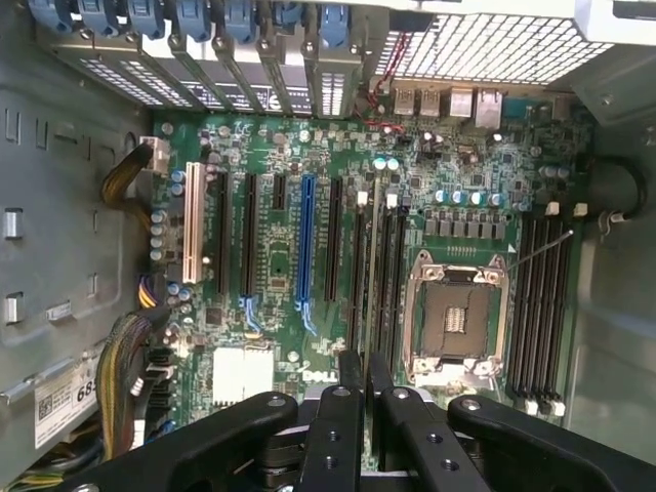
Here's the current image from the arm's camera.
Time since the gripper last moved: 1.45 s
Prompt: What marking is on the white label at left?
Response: A QR-style code and printed digits

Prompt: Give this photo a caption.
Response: A black gripper reaches into an open computer case with a green motherboard.

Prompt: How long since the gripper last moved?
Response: The gripper last moved 1.45 s ago.

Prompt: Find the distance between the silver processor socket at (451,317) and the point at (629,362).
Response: 4.5 inches.

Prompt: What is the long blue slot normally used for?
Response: Plugging in an expansion card

